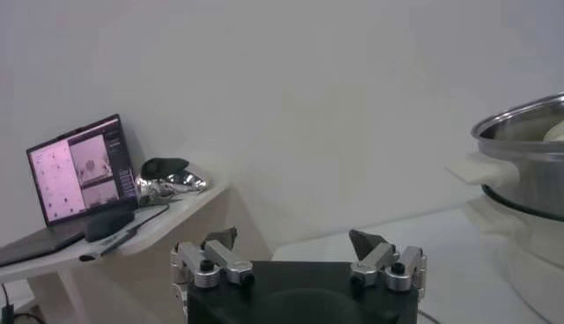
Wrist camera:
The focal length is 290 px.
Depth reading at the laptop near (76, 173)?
85.8 cm.
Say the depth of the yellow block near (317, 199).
Not visible.
